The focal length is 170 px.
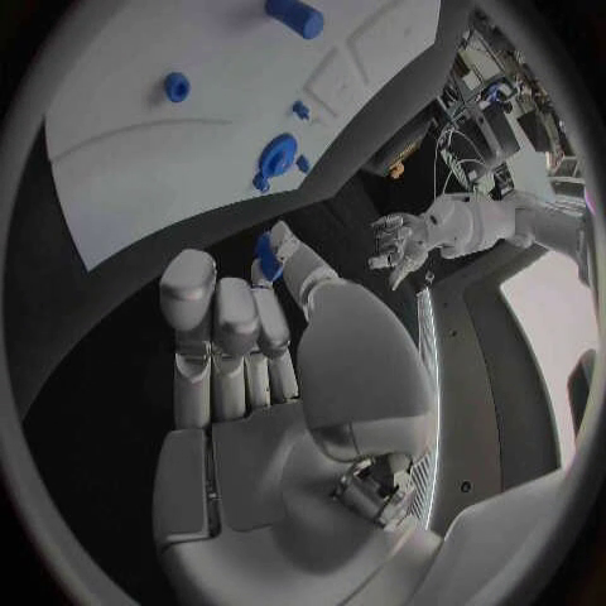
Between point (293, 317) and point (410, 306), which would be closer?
point (293, 317)

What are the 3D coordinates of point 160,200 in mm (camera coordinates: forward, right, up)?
(121, -133, 80)

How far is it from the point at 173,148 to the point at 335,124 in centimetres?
25.3

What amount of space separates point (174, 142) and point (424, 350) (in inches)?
93.06

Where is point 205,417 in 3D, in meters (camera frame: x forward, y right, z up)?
(0.076, -0.051, -0.050)

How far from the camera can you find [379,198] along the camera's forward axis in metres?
2.38

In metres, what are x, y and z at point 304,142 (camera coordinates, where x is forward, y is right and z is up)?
(0.220, 0.011, 0.202)

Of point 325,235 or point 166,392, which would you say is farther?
point 325,235

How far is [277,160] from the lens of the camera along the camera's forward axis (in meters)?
0.19

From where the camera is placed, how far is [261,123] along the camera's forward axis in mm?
139

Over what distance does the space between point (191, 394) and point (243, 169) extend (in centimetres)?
20.7

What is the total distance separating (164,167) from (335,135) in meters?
0.29

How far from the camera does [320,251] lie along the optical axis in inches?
40.58

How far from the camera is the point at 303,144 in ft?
0.74

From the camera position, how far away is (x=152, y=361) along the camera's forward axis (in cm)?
37.8

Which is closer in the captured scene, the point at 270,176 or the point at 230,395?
the point at 230,395

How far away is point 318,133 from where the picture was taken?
0.723 ft

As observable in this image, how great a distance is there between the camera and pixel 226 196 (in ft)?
0.67

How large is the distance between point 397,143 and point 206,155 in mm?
1467

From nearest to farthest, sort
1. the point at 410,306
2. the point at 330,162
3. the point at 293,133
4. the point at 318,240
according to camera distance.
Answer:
the point at 293,133 → the point at 330,162 → the point at 318,240 → the point at 410,306

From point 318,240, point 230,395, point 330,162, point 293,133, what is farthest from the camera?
point 318,240

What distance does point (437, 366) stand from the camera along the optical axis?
1.47m

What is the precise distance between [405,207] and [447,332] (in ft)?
5.26
